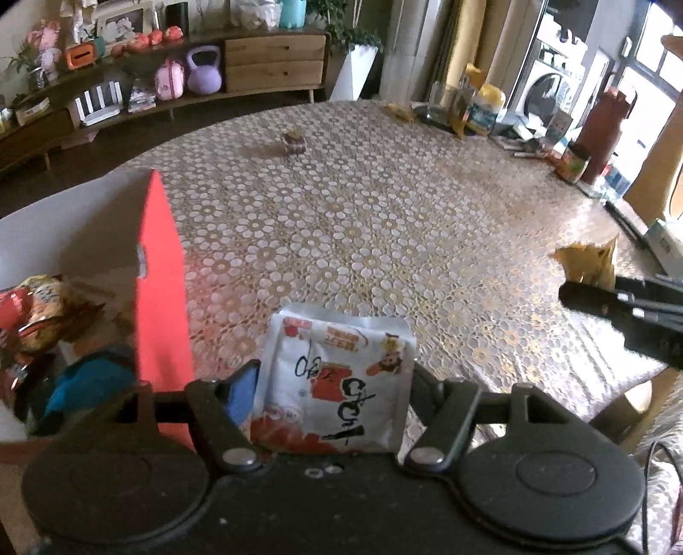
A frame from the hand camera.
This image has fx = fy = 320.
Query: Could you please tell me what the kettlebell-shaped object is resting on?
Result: A wooden cabinet
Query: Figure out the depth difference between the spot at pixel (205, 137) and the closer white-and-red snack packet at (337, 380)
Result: The spot at pixel (205, 137) is farther by 319 mm.
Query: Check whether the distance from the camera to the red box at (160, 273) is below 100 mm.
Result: No
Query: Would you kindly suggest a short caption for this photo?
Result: Robot gripper holding a snack packet over a table
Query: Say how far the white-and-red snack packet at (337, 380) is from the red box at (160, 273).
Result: I get 158 mm.
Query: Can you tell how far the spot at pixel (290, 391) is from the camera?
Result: 129 mm.
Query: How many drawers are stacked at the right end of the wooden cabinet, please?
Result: Two
